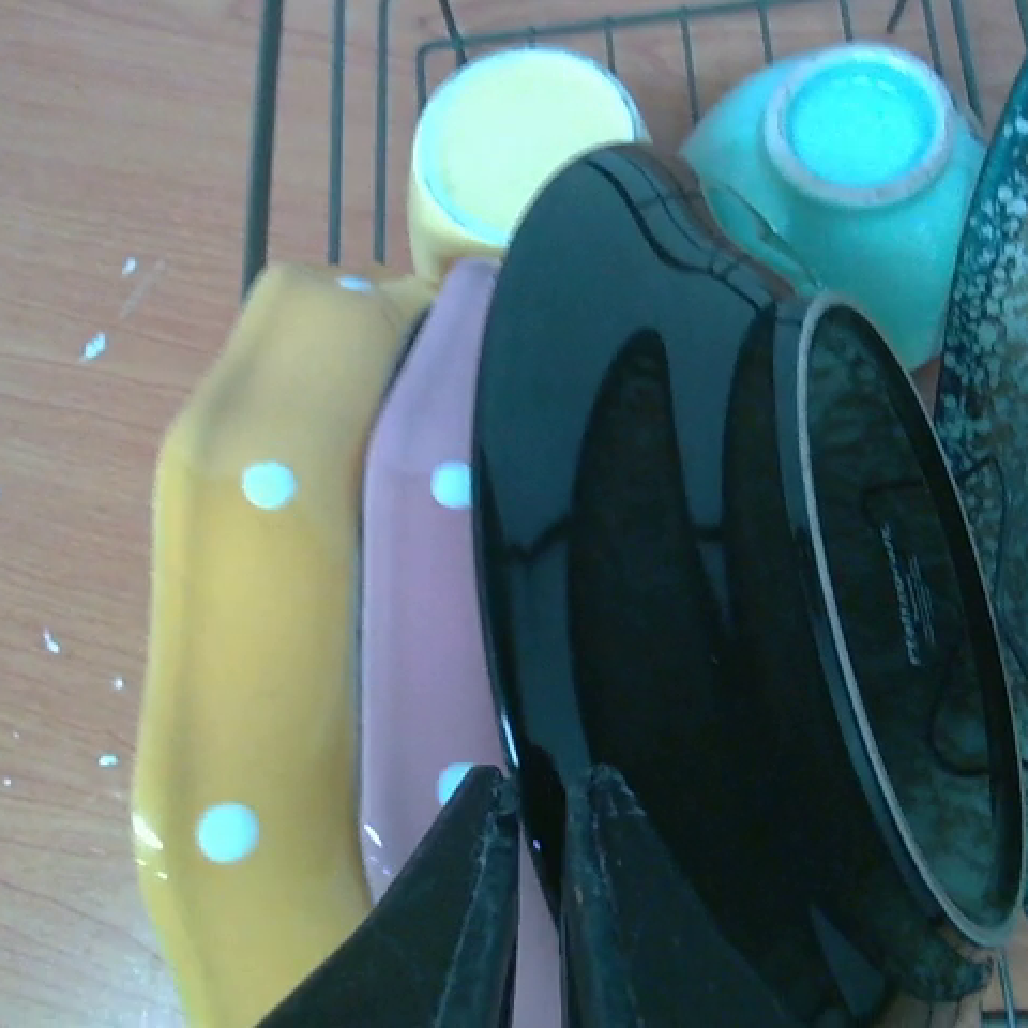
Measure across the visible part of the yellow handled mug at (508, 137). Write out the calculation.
Actual span ≈ 6.2 cm
Endpoints: (407, 216), (602, 66)
Apparent span = √((602 - 407)² + (216 - 66)²) = 246 px
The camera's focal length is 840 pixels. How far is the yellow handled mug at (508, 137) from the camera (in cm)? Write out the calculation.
Depth = focal length × actual span / apparent span = 840 × 6.2 / 246 = 21.2 cm
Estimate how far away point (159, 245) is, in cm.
35.4
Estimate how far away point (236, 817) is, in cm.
10.4
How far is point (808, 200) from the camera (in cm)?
24.6
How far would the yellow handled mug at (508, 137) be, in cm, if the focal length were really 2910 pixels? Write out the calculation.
Depth = focal length × actual span / apparent span = 2910 × 6.2 / 246 = 73.3 cm
